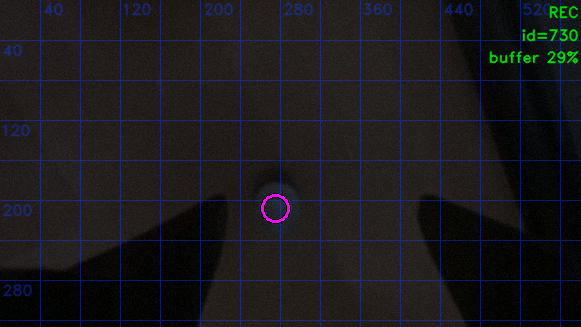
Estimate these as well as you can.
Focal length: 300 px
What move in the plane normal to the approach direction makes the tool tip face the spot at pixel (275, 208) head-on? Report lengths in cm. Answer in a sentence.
The horizontal and vertical correction to target the spot at pixel (275, 208) is 1.6 cm to the left and 0.2 cm up.

